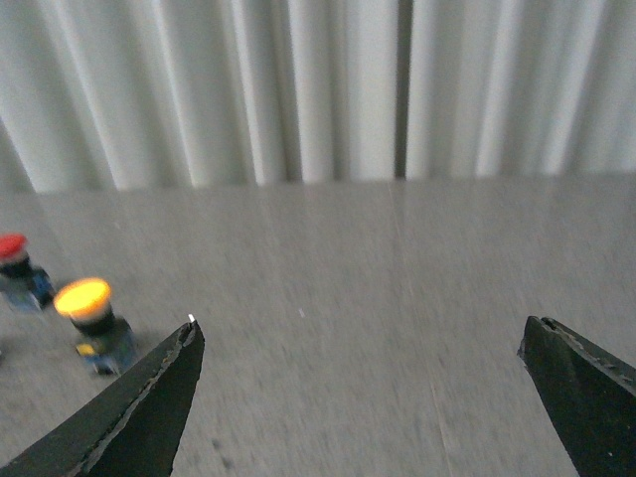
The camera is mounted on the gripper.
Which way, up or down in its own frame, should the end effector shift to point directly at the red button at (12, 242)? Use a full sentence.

To aim directly at the red button at (12, 242), the end effector must shift, in its own frame, down.

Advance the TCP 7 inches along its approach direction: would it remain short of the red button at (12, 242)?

Yes.

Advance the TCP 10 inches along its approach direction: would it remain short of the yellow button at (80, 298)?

No.

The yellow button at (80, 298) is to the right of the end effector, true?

No.

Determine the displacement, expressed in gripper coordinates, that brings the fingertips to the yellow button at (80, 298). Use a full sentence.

In the end effector's own frame, reaching the yellow button at (80, 298) takes a move of 18.9 centimeters left, 11.6 centimeters down and 16.1 centimeters forward.

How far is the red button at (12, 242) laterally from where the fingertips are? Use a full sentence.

The off-center distance of the red button at (12, 242) from the gripper centerline is 30.9 centimeters left.

